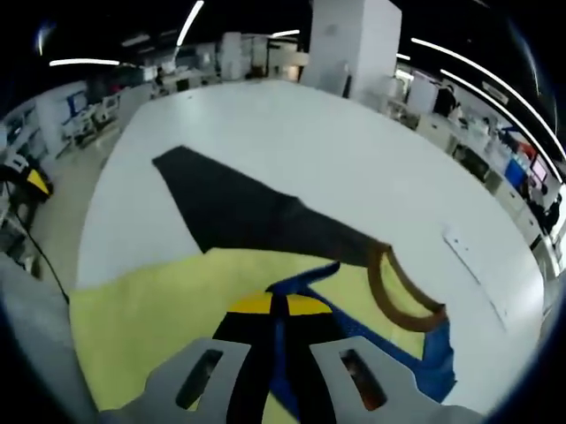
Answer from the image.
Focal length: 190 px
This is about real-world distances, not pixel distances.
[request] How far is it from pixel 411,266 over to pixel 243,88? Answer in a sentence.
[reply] The distance separating pixel 411,266 and pixel 243,88 is roughly 125.0 centimetres.
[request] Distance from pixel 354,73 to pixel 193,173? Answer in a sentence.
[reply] Measured in 3D, the distance from pixel 193,173 to pixel 354,73 is 255.9 centimetres.
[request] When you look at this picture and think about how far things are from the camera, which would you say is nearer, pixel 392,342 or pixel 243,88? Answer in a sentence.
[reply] Of pixel 392,342 and pixel 243,88, the one in front from the camera's view is pixel 392,342.
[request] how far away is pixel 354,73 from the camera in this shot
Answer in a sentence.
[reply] The distance from the camera to pixel 354,73 is 181.6 centimetres.
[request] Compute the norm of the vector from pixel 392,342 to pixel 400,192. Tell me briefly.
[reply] Straight-line distance, pixel 392,342 to pixel 400,192: 28.1 centimetres.
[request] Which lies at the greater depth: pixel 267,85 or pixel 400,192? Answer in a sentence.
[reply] Of pixel 267,85 and pixel 400,192, the one sitting further away is pixel 267,85.
